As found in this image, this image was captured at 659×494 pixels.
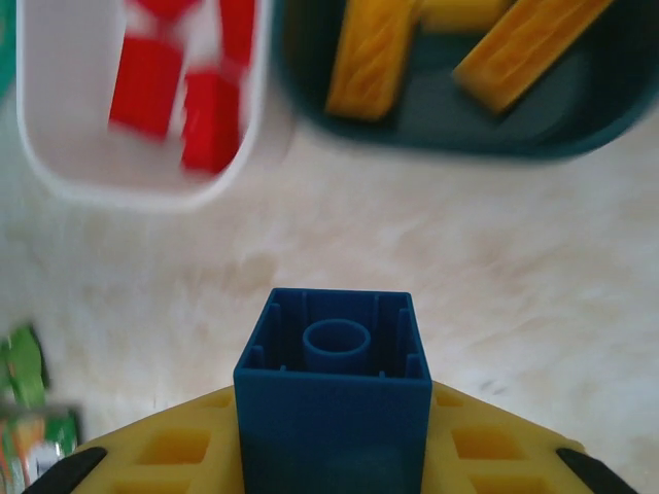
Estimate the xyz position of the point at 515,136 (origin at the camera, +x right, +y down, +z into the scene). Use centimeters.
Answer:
(9.8, -6.1, 21.2)

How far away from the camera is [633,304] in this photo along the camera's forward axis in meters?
0.205

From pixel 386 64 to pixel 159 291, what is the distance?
219 mm

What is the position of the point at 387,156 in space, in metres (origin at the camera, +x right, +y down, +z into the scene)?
(0.034, -0.056, 0.239)

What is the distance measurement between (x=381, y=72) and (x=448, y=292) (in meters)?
0.127

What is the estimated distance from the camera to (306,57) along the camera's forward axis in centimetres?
20.1

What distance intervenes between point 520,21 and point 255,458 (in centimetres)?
21.7

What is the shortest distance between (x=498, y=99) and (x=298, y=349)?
0.556 feet

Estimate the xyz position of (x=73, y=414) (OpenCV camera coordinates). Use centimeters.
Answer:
(-21.0, 13.4, 32.9)

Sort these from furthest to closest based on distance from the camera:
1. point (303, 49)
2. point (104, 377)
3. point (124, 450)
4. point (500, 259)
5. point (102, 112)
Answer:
point (104, 377) → point (102, 112) → point (500, 259) → point (303, 49) → point (124, 450)

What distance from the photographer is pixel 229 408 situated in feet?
0.248

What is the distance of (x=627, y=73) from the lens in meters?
0.179

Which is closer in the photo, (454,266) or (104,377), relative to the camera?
(454,266)

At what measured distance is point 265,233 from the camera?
10.53 inches

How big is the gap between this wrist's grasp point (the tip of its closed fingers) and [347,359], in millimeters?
29

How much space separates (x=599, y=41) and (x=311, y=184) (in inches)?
6.55

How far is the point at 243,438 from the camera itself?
0.068 metres

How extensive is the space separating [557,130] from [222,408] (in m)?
0.209

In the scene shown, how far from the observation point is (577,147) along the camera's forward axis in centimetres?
15.1

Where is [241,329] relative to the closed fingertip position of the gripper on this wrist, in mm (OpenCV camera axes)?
(-61, 19, 185)

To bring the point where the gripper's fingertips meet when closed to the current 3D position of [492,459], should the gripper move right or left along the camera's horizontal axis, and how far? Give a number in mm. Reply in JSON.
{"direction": "right", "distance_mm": 24}

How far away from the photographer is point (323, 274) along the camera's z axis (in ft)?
0.841

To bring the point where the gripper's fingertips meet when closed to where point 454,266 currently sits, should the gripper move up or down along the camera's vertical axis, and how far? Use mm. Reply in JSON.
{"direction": "up", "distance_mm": 27}

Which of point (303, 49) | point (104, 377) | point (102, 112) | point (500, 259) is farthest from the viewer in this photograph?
point (104, 377)

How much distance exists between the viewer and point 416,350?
0.065 metres

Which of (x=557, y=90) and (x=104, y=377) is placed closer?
(x=557, y=90)
